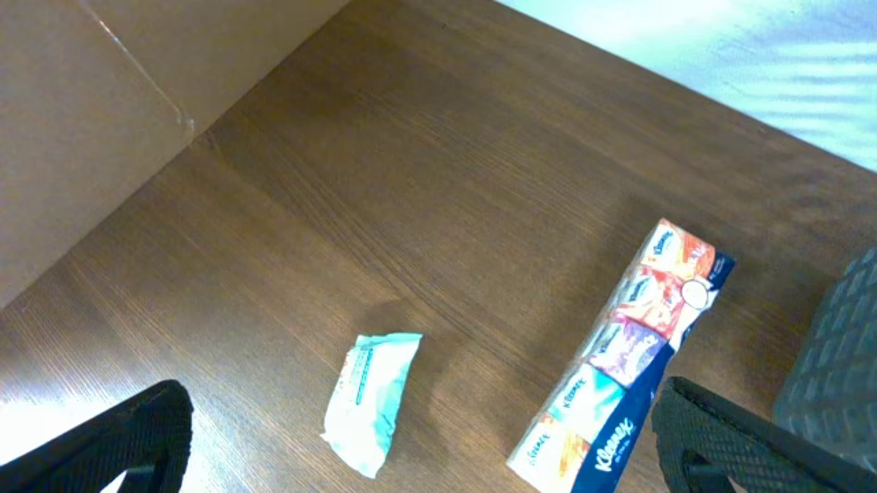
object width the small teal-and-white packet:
0.06 m
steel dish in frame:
false
